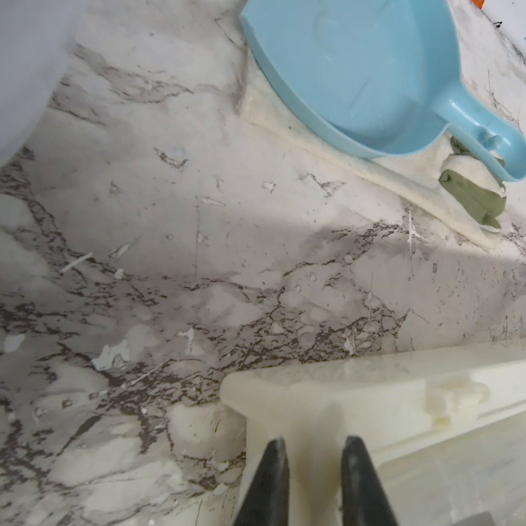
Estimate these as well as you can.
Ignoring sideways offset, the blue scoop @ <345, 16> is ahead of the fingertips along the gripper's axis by 175 mm.
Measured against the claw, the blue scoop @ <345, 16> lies right.
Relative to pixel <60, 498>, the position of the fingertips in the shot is higher.
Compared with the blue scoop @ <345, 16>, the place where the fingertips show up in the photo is lower.
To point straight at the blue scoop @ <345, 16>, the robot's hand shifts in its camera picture up.
